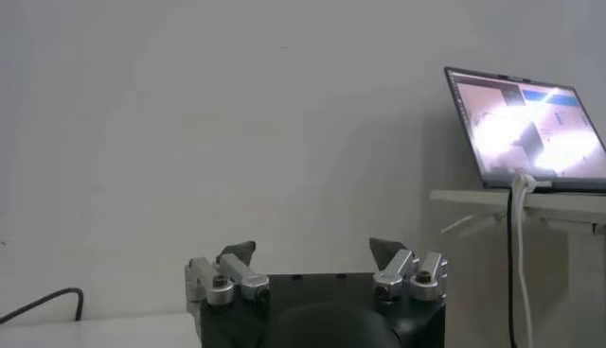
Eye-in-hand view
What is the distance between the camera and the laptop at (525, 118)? About 63.2cm.
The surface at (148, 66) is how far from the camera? About 53.4cm.
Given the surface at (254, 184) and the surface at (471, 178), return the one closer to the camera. The surface at (254, 184).
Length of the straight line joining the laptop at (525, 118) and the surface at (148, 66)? About 73.1cm.
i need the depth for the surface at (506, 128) About 60.0cm.
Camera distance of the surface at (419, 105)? About 67.7cm.
